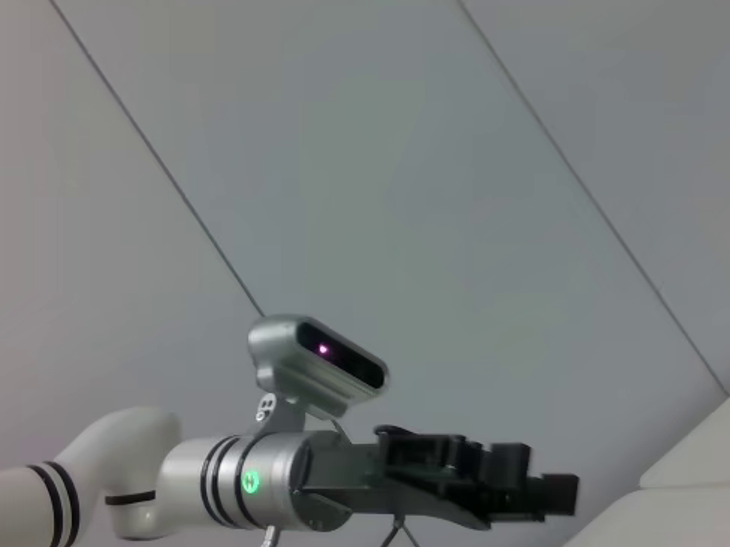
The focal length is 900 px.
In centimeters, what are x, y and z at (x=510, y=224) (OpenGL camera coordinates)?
(15.7, 5.2, -97.0)

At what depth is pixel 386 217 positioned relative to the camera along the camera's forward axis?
940 mm

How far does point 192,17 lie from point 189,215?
20.4cm

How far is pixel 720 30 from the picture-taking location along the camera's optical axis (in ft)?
3.452

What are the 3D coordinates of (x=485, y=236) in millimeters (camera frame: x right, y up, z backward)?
(128, 39, -961)

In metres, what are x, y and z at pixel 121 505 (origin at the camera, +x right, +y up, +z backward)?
(-0.175, -0.168, -0.662)

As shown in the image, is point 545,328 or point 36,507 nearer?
point 36,507

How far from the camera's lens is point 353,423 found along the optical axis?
90.0 cm

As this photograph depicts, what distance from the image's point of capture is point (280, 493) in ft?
1.828

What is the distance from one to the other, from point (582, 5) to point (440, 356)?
1.413 feet

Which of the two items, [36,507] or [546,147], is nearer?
[36,507]

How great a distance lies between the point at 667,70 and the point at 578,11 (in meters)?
0.125

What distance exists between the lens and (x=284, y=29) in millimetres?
940

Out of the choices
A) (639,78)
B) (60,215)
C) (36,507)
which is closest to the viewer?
(36,507)

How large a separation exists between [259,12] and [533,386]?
0.481 m

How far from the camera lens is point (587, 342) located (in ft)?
3.189

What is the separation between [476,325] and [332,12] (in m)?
0.361

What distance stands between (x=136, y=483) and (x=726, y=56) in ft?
2.661

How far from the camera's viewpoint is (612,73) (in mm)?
1017

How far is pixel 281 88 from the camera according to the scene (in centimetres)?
93.2

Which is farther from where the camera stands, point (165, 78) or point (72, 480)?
point (165, 78)

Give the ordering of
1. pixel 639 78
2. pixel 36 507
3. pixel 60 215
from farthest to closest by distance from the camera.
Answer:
pixel 639 78
pixel 60 215
pixel 36 507

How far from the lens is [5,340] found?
83.9cm
